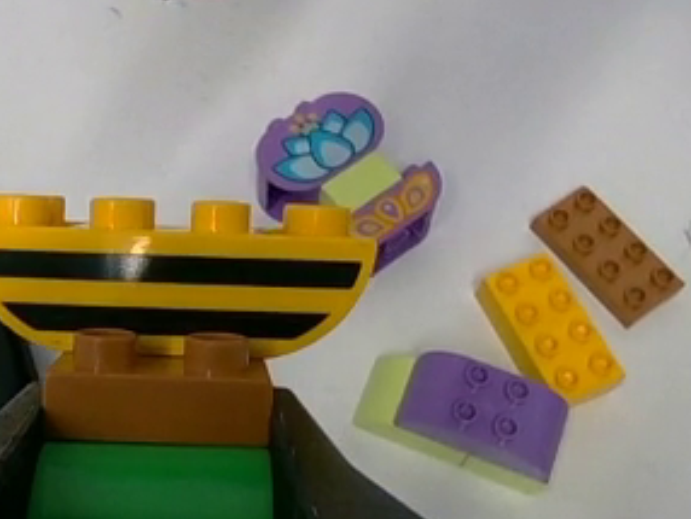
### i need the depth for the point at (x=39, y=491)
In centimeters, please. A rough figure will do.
It's roughly 11 cm from the lens.

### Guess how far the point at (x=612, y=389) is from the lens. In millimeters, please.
Close to 421 mm.

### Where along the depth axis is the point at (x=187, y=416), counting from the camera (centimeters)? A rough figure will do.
The depth is 13 cm.

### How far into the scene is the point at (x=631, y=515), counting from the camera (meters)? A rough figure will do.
Maybe 0.40 m.

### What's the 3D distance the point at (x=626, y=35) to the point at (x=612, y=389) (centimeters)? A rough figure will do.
My estimate is 20 cm.

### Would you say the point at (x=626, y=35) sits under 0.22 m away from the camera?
no

